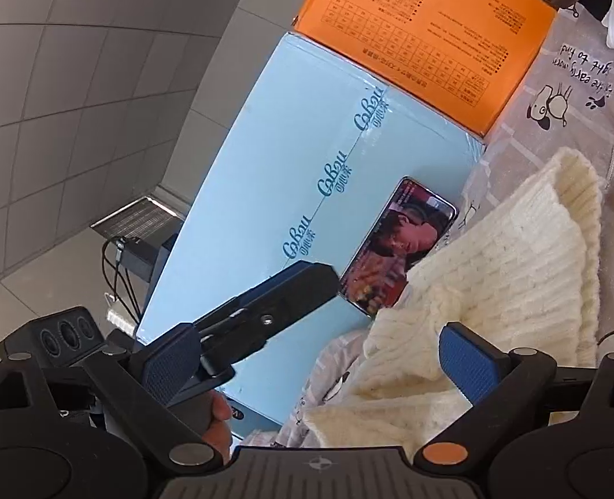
Q1. which is nearer, the sweater at x=505, y=256 or pixel x=132, y=165
Answer in a sentence.
A1. Between the sweater at x=505, y=256 and pixel x=132, y=165, the one closer to the camera is the sweater at x=505, y=256.

Q2. How far back from the lens is pixel x=128, y=74, in m? Answer in a sentence.
A2. Pixel x=128, y=74 appears at a camera distance of 2.82 meters.

Q3. Pixel x=46, y=128 or pixel x=73, y=164: which one is nearer the camera? Answer in a sentence.
A3. Depth-wise, of pixel x=46, y=128 and pixel x=73, y=164, the nearer is pixel x=46, y=128.

